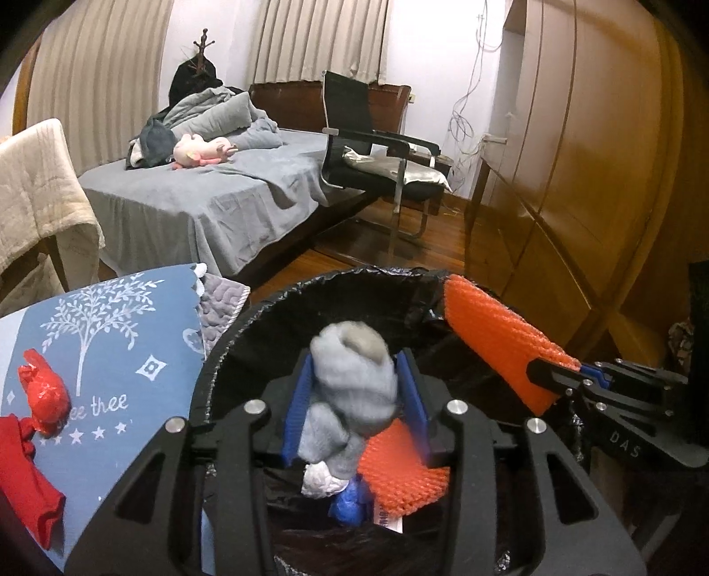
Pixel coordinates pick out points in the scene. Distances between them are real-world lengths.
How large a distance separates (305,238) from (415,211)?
114.0 cm

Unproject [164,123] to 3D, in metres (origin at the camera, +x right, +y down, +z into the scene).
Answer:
(-1.184, -1.029, 1.124)

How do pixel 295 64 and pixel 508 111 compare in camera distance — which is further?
pixel 295 64

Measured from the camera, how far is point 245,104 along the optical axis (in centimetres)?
118.7

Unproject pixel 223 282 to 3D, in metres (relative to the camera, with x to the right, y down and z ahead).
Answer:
(-0.204, -0.012, 0.386)

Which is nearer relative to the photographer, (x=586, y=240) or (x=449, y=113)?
(x=586, y=240)

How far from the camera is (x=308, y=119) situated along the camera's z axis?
7.451ft

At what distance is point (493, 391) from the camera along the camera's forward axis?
0.27 metres

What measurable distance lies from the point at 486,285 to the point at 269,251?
0.82 m

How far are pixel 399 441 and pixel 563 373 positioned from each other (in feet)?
0.59

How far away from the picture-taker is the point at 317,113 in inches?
86.85

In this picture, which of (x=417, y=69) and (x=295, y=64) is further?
(x=295, y=64)

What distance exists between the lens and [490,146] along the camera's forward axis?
1450 mm

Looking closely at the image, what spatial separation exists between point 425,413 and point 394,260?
1.38m

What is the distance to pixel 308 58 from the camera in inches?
74.72

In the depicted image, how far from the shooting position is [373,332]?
11.5 centimetres

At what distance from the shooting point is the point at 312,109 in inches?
86.50

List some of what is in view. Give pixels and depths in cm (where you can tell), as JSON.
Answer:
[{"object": "red cloth", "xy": [27, 479]}, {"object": "white wad", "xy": [321, 481], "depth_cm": 9.5}, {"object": "blue scrap", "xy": [348, 507], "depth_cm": 19.7}, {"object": "crumpled red wrapper", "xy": [42, 395]}, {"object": "black-lined trash bin", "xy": [275, 306], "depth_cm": 25.4}, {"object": "blue table cover", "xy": [133, 355], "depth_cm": 19.0}]
